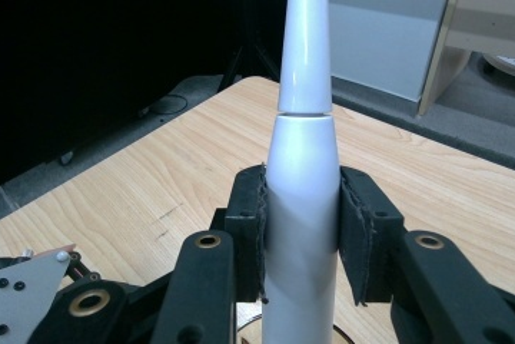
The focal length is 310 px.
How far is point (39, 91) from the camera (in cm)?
111.0
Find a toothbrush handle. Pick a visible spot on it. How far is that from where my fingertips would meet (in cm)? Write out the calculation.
Where the fingertips would meet: at (297, 190), depth ~ 11.2 cm
Toothbrush handle: at (302, 208), depth ~ 8.7 cm
Forward = object depth - fingertip depth = 8.7 - 11.2 = -2.5 cm
Right of the fingertips ~ 0.0 cm
Down from the fingertips ~ 0.4 cm
Total distance = sqrt(forward**2 + right**2 + down**2) = sqrt((-2.5)**2 + 0.0**2 + 0.4**2) = 2.5 cm
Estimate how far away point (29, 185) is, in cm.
127.5
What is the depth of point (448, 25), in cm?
109.7
